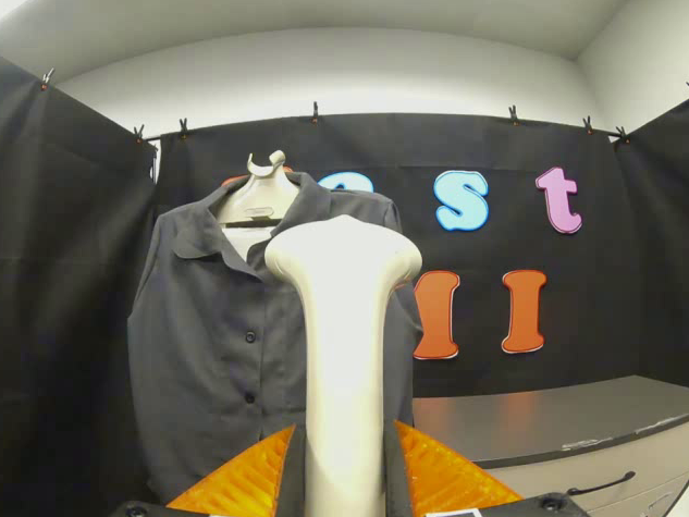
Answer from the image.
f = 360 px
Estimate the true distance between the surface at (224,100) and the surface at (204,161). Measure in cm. Just about 83.3 cm.
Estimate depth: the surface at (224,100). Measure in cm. The depth is 187.8 cm.
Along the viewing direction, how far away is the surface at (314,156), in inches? I'd say 50.8 in.
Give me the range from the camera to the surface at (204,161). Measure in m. Its depth is about 1.357 m.
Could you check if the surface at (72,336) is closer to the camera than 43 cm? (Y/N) N
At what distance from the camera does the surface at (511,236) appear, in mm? 1151 mm, roughly.
